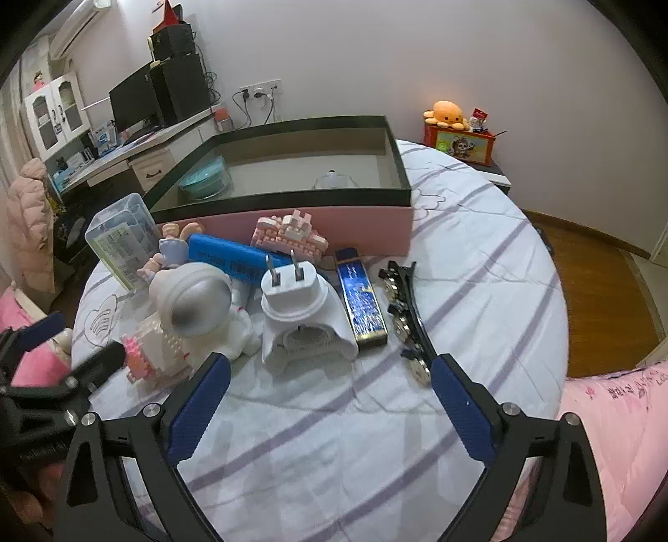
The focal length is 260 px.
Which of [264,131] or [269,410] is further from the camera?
[264,131]

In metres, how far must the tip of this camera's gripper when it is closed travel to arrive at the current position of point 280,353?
0.032

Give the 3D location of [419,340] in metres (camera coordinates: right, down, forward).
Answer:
(0.052, 0.032, 0.142)

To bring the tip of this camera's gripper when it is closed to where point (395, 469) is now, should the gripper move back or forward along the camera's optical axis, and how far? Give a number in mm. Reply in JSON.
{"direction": "back", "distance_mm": 25}

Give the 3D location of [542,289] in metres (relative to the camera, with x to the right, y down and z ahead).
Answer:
(0.180, 0.003, 0.163)

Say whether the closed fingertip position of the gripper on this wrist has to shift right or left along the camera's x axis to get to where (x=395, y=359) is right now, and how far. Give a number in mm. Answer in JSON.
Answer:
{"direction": "right", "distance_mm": 39}

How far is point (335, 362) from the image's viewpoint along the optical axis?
0.150m

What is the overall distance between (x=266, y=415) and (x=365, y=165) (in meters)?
0.304

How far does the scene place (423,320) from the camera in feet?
0.526

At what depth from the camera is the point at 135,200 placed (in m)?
0.163

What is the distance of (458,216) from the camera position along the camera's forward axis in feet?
0.750

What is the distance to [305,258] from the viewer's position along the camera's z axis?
6.98 inches

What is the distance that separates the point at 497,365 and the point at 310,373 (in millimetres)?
118

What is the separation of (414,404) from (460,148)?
1.214 meters

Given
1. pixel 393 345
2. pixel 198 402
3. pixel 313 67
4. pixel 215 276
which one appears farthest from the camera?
pixel 313 67

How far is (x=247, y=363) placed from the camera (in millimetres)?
154

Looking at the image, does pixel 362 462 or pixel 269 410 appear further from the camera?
pixel 269 410

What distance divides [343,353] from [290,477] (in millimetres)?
80

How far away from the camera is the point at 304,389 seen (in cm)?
14.1

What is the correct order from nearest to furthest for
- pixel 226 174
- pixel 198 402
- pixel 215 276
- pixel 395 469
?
pixel 198 402
pixel 395 469
pixel 215 276
pixel 226 174

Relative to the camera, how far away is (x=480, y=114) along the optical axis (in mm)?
918

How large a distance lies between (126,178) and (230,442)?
7.370 ft

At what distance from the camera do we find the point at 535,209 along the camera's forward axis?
123.6 centimetres

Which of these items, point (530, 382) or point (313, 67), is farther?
point (313, 67)

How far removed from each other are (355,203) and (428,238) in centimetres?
8.0

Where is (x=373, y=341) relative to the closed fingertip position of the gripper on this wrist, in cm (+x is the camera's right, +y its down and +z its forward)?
(2.5, -0.3, 2.0)

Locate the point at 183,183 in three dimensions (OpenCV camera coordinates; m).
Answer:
(-0.194, -0.136, 0.283)
